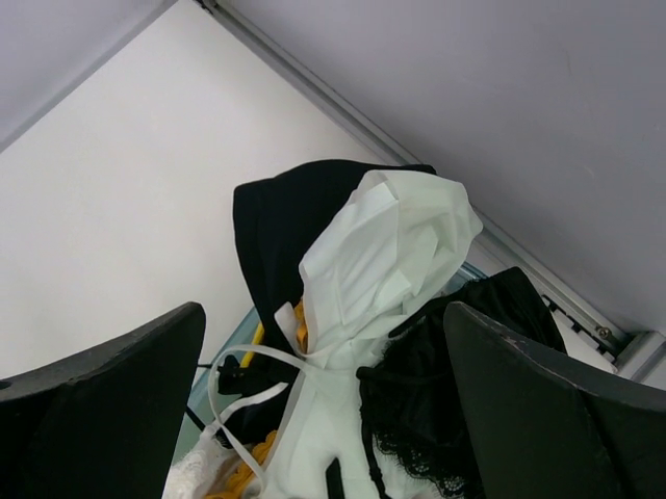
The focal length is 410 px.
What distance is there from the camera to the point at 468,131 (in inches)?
14.36

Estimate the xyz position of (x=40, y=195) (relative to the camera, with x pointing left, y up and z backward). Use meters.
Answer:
(0.376, 0.073, -0.517)

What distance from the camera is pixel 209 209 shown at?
1.575 feet

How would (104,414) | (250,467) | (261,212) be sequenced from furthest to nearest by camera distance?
(261,212), (250,467), (104,414)

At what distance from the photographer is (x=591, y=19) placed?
207mm

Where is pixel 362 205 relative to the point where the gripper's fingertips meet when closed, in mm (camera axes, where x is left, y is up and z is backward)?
(-21, 47, -84)

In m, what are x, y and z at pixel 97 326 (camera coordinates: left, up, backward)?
(0.269, -0.085, -0.462)

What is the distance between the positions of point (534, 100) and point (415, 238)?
125mm

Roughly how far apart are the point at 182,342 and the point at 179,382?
1.2 cm

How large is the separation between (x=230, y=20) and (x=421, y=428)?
1.848 ft

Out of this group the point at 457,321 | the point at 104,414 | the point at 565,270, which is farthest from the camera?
the point at 565,270

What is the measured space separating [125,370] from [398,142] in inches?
17.50

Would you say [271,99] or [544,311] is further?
[271,99]

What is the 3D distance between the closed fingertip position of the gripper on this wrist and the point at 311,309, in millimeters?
122

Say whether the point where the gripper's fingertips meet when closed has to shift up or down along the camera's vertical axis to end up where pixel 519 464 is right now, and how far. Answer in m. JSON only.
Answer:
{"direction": "down", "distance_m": 0.028}

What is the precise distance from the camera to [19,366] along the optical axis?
1.519 feet

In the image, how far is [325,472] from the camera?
29.7 cm

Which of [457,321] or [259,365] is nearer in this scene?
[457,321]

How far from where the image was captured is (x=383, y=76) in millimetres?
405

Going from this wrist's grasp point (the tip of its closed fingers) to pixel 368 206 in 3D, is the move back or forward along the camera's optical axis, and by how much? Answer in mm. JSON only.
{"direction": "forward", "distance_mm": 87}

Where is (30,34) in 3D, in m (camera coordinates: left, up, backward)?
(0.378, 0.273, -0.504)

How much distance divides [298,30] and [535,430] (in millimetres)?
495

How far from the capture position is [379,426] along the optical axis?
0.922 feet

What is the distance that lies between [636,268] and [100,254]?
21.64 inches

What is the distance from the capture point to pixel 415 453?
11.15 inches

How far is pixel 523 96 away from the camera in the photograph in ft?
0.923

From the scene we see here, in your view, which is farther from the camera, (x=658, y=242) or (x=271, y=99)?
(x=271, y=99)
